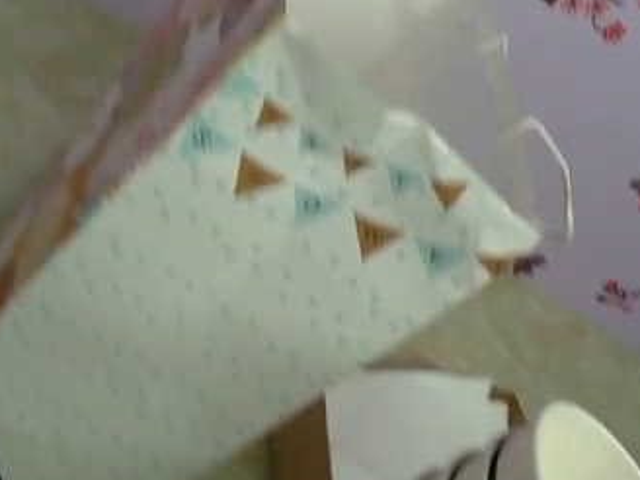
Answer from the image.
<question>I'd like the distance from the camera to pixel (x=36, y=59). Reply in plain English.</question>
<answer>From where the picture was taken, pixel (x=36, y=59) is about 54.5 cm away.</answer>
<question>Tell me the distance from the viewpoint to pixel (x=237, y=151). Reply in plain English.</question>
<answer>From the viewpoint of this photo, pixel (x=237, y=151) is 23.2 cm away.</answer>
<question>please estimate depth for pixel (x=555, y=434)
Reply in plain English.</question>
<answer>From the look of it, pixel (x=555, y=434) is 25.0 cm from the camera.</answer>
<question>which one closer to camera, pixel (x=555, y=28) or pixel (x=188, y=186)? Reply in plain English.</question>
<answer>In this photo, of pixel (x=555, y=28) and pixel (x=188, y=186), the one closer to the camera is pixel (x=188, y=186).</answer>
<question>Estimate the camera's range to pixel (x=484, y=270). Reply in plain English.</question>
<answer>Pixel (x=484, y=270) has a depth from the camera of 24.9 cm.</answer>
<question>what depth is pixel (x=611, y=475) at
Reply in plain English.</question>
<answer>From where the picture was taken, pixel (x=611, y=475) is about 26.9 cm away.</answer>
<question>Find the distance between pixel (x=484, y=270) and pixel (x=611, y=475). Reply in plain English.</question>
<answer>Straight-line distance, pixel (x=484, y=270) to pixel (x=611, y=475): 8.9 cm.</answer>
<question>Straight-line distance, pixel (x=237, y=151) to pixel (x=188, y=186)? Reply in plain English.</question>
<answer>As the crow flies, pixel (x=237, y=151) to pixel (x=188, y=186) is 2.1 cm.</answer>
